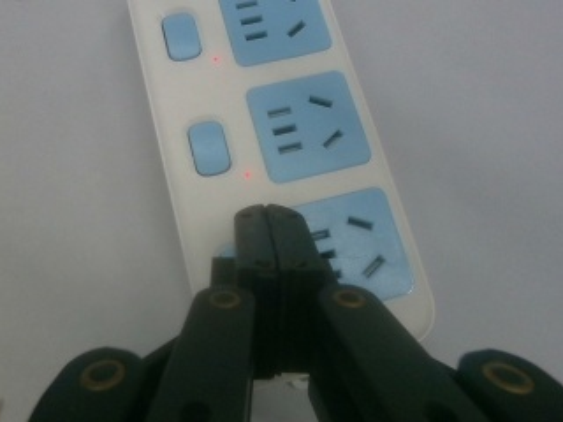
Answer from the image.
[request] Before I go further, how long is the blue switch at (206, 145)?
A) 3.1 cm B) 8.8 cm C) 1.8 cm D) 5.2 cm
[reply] C)
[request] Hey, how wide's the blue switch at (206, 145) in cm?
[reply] 1.1 cm.
